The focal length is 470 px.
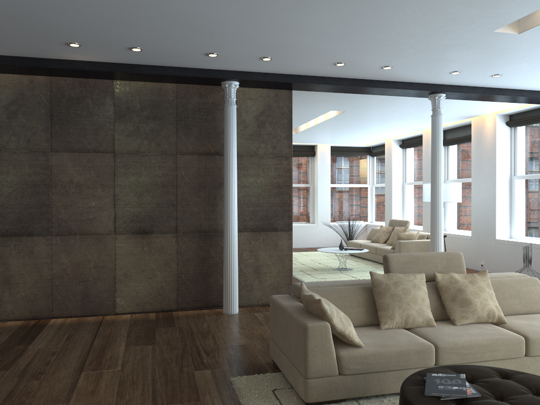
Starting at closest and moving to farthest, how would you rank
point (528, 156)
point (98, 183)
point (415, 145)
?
point (98, 183)
point (528, 156)
point (415, 145)

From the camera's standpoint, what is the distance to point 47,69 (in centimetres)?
524

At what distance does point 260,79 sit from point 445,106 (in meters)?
3.77

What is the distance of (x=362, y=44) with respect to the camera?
186 inches

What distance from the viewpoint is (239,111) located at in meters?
6.15

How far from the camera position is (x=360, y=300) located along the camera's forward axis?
3898 millimetres

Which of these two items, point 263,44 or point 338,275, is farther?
point 338,275

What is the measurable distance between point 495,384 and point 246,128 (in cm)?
432

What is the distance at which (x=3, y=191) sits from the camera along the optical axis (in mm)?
5469

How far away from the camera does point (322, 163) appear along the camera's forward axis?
1363 centimetres

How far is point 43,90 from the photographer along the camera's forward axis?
556cm

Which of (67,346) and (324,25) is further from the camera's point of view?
(67,346)

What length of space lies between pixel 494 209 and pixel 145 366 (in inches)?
284

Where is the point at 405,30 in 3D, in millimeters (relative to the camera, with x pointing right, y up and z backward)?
(1252, 1594, -4330)

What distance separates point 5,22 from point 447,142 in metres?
8.99

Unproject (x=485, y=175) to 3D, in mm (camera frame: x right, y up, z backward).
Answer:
(4149, 523, -9007)

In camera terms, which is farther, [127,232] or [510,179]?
[510,179]

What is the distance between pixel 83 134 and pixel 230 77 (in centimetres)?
191

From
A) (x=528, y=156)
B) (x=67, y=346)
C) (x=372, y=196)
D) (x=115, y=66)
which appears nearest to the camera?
(x=67, y=346)

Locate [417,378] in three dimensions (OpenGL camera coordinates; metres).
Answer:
(0.89, -1.06, -2.81)

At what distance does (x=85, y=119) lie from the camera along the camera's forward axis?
5.68 m

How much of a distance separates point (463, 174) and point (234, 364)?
7898 millimetres

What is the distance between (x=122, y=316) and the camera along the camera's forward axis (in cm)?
574
